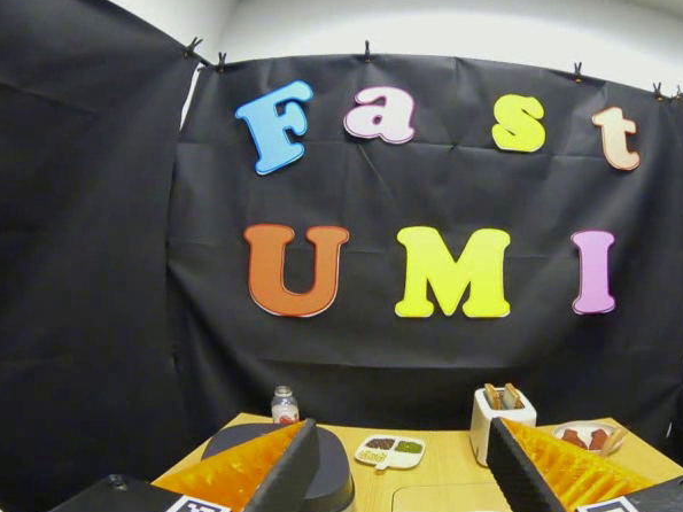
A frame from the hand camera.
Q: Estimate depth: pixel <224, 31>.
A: 1332 millimetres
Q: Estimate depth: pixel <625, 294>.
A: 861 millimetres
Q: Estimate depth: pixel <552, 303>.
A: 921 millimetres
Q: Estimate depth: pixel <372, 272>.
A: 1031 millimetres
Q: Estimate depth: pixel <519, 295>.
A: 965 millimetres
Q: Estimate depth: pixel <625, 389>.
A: 811 millimetres
